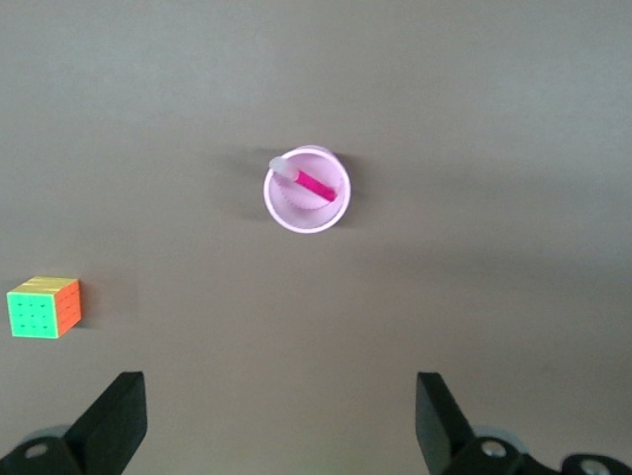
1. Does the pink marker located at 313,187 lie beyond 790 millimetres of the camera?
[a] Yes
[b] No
[b]
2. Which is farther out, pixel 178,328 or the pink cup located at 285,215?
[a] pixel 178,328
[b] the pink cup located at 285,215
[a]
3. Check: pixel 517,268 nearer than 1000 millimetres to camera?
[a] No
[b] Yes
[b]
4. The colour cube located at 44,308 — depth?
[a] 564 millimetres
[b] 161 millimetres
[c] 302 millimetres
[a]
